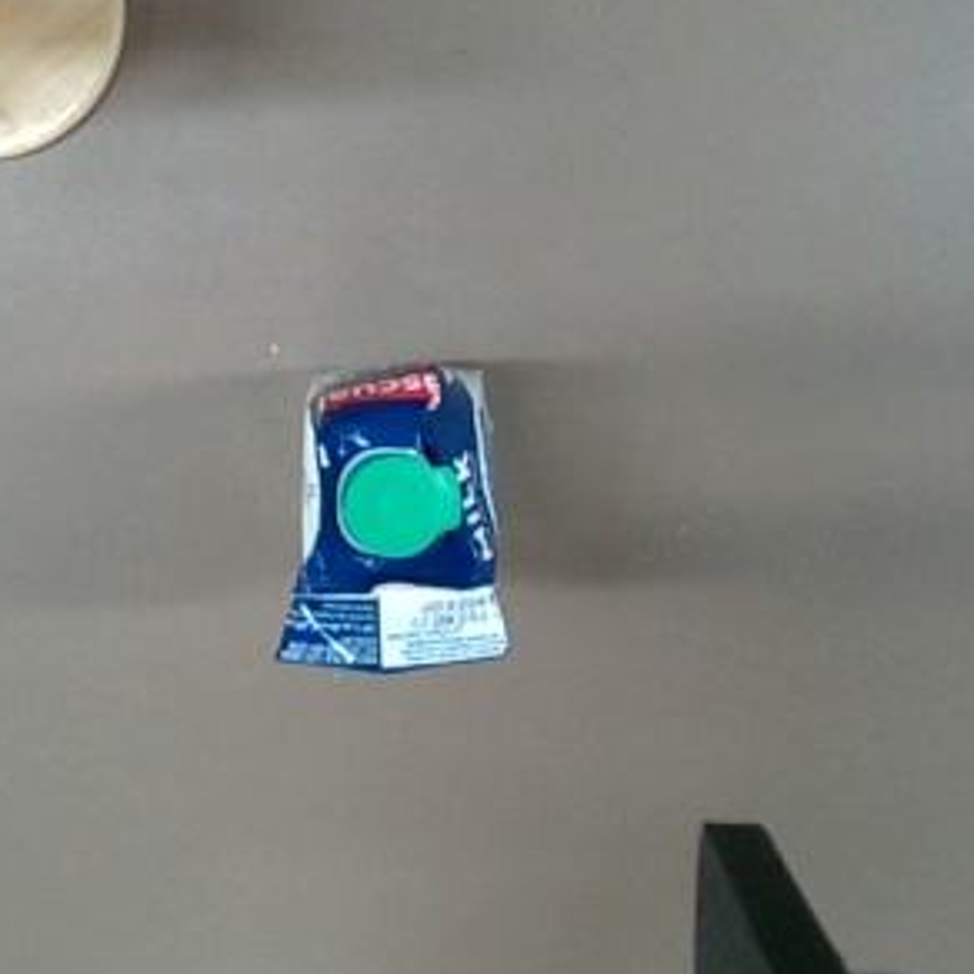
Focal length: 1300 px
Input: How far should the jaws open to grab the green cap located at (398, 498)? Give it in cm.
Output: Approx. 3.6 cm.
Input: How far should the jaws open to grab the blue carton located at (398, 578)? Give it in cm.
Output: Approx. 5.8 cm.
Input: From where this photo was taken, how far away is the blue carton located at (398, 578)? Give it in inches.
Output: Approx. 15.2 in.
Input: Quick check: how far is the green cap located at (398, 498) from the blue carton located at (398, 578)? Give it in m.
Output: Approx. 0.025 m.
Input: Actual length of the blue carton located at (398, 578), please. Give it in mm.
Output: Approx. 94 mm.
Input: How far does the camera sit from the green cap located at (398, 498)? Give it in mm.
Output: Approx. 382 mm.
